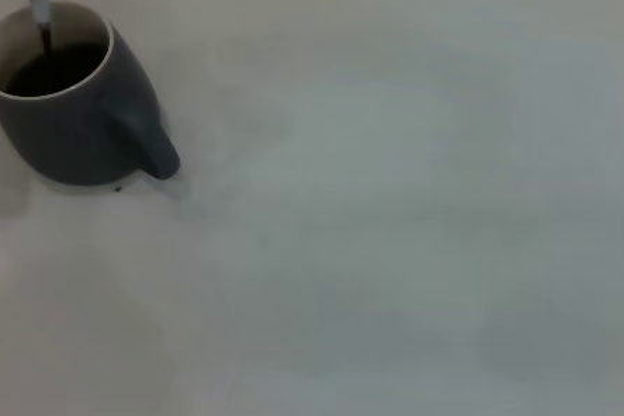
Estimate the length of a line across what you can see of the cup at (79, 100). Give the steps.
Real size ~ 9.3 cm
Edges: (8, 136), (142, 69)
Size in the image = sqrt((142 - 8)**2 + (136 - 69)**2) = 150 px
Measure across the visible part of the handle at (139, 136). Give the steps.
Real size ~ 2.8 cm
Edges: (127, 148), (158, 120)
Size in the image = sqrt((158 - 127)**2 + (148 - 120)**2) = 42 px
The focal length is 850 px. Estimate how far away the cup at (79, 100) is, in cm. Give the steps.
Depth = focal length * real size / size in the image = 850 * 9.3 / 150 = 52.7 cm
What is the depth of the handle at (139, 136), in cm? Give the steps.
Depth = focal length * real size / size in the image = 850 * 2.8 / 42 = 56.7 cm
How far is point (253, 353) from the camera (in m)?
0.516
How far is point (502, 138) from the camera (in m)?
0.594
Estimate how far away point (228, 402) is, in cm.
50.1
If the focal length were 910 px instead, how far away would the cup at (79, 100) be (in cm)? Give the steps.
Depth = focal length * real size / size in the image = 910 * 9.3 / 150 = 56.4 cm
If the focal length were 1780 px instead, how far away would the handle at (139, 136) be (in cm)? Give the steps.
Depth = focal length * real size / size in the image = 1780 * 2.8 / 42 = 118.7 cm
